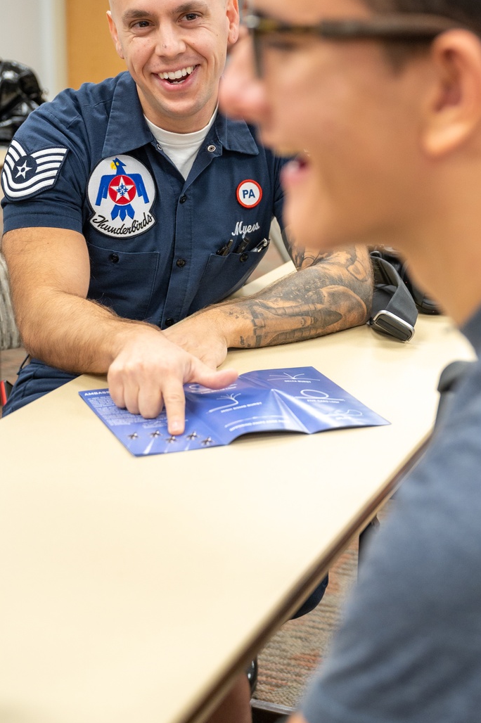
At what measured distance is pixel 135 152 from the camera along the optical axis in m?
1.80

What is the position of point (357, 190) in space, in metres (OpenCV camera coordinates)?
(0.08, -0.11, 0.62)

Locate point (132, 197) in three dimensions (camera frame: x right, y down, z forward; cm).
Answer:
(-20, -30, 180)

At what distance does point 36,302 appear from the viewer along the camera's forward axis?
162 centimetres

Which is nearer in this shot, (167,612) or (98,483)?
(167,612)

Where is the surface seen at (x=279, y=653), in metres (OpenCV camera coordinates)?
(0.09, 0.64, 2.16)

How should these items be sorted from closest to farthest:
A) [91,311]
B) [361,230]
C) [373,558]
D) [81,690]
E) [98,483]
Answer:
[373,558] < [361,230] < [81,690] < [98,483] < [91,311]

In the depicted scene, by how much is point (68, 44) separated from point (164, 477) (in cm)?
744

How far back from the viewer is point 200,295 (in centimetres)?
192

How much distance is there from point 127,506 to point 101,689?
30 cm

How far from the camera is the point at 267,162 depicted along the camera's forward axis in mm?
1909

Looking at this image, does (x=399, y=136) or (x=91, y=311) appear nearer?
(x=399, y=136)

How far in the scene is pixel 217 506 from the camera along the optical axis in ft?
3.59

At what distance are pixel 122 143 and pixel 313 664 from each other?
1165mm

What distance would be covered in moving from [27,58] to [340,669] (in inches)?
306

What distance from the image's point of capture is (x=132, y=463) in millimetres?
1188

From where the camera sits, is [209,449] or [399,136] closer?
[399,136]

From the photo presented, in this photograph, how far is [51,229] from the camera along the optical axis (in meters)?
1.71

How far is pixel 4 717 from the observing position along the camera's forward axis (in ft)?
2.56

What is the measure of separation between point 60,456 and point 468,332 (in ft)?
2.30

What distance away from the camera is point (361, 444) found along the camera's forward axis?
1.24 meters

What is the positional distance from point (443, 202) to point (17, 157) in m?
1.30

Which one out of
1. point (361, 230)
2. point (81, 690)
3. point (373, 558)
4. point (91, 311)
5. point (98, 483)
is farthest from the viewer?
point (91, 311)
